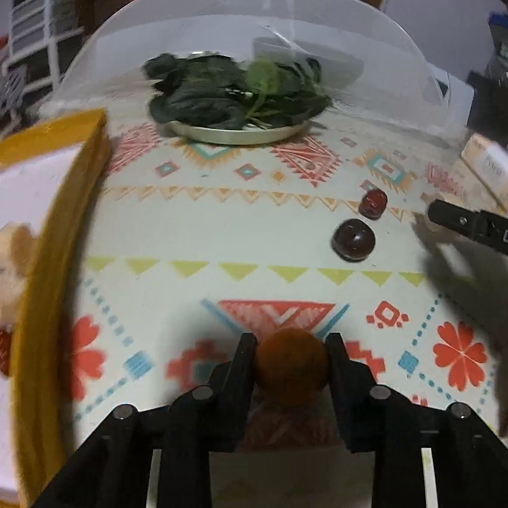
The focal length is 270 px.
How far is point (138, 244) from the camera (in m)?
0.15
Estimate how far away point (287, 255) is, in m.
0.17
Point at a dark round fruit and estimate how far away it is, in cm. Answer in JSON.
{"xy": [354, 239], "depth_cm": 16.6}
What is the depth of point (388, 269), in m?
0.18
